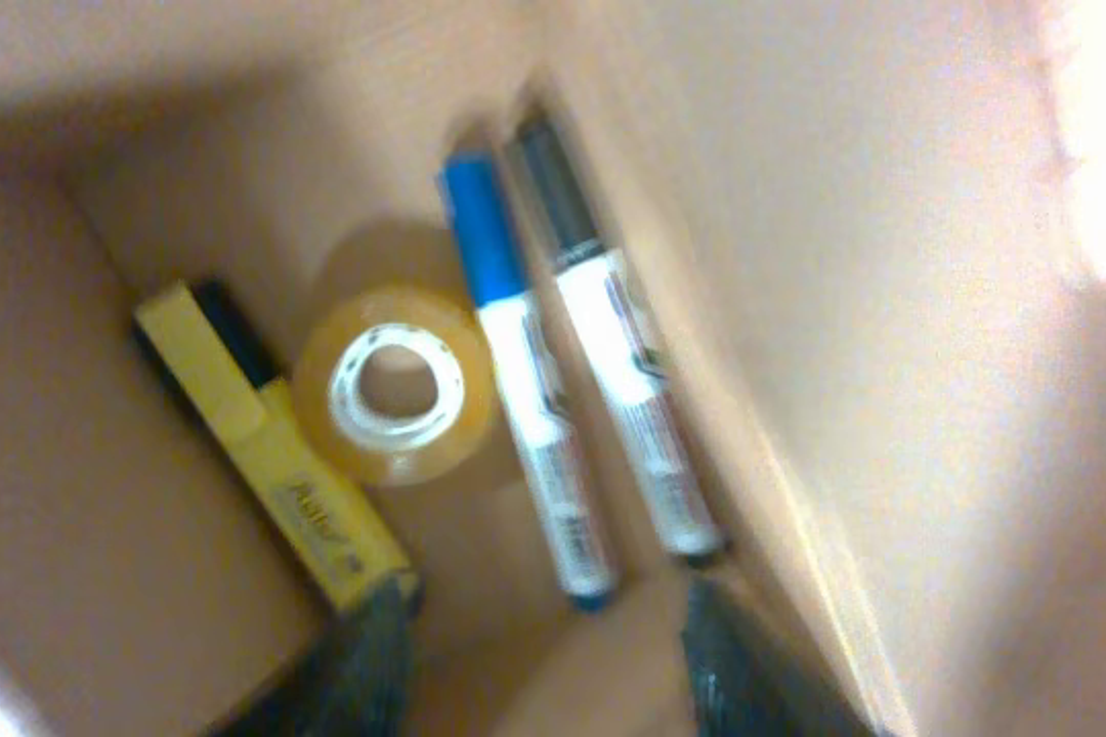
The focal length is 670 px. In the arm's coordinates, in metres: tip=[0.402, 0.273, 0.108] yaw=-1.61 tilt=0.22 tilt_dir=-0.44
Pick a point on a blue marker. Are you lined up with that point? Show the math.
Blue marker: at (515, 400)
Where the gripper would land: (523, 411)
Error right in the picture: about -0.002 m
Error up in the picture: about 0.003 m
Picture right, in the arm's axes = (cos(yaw), sin(yaw)) = (cos(-1.61), sin(-1.61)) = (-0.039, -0.999)
Picture up, in the arm's axes = (-sin(yaw), cos(yaw)) = (0.999, -0.039)
Move = error right * picture right + error up * picture up = -0.002 * (-0.039, -0.999) + 0.003 * (0.999, -0.039) = (0.003, 0.002) m
New position = tip + move = (0.402, 0.273) + (0.003, 0.002) = (0.405, 0.275) m
Distance to move = sqrt(0.003^2 + 0.002^2) = 0.004 m
Lined up (within 0.02 m)? 0.004 < 0.02, so yes
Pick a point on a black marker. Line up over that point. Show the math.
Black marker: at (607, 359)
Where the gripper would land: (523, 411)
Error right in the picture: about 0.026 m
Error up in the picture: about 0.013 m
Picture right, in the arm's axes = (cos(yaw), sin(yaw)) = (cos(-1.61), sin(-1.61)) = (-0.039, -0.999)
Picture up, in the arm's axes = (-sin(yaw), cos(yaw)) = (0.999, -0.039)
Move = error right * picture right + error up * picture up = 0.026 * (-0.039, -0.999) + 0.013 * (0.999, -0.039) = (0.012, -0.026) m
New position = tip + move = (0.402, 0.273) + (0.012, -0.026) = (0.414, 0.247) m
Distance to move = sqrt(0.012^2 + (-0.026)^2) = 0.029 m
Lined up already (within 0.02 m)? 0.029 >= 0.02, so no
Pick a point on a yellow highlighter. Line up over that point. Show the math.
Yellow highlighter: at (271, 461)
Where the gripper would land: (523, 411)
Error right in the picture: about -0.072 m
Error up in the picture: about -0.014 m
Picture right, in the arm's axes = (cos(yaw), sin(yaw)) = (cos(-1.61), sin(-1.61)) = (-0.039, -0.999)
Picture up, in the arm's axes = (-sin(yaw), cos(yaw)) = (0.999, -0.039)
Move = error right * picture right + error up * picture up = -0.072 * (-0.039, -0.999) + (-0.014) * (0.999, -0.039) = (-0.011, 0.072) m
New position = tip + move = (0.402, 0.273) + (-0.011, 0.072) = (0.391, 0.345) m
Distance to move = sqrt((-0.011)^2 + 0.072^2) = 0.073 m
Lined up already (within 0.02 m)? 0.073 >= 0.02, so no
